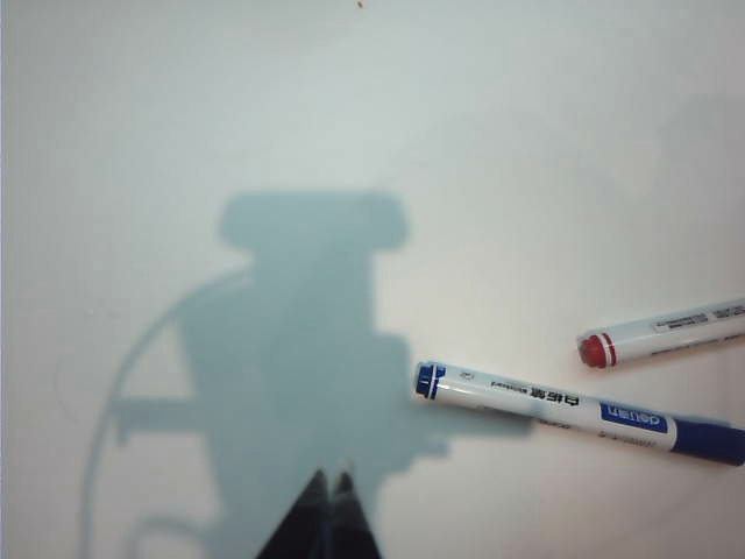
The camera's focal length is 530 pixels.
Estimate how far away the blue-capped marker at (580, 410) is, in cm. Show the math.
Real span ~ 1.5 cm
Endpoints: (577, 429), (584, 396)
Span in the image = sqrt((584 - 577)**2 + (429 - 396)**2) = 34 px
Depth = focal length * real span / span in the image = 530 * 1.5 / 34 = 23.4 cm
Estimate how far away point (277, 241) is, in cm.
25.5
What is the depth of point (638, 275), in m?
0.246
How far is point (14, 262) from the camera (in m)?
0.260
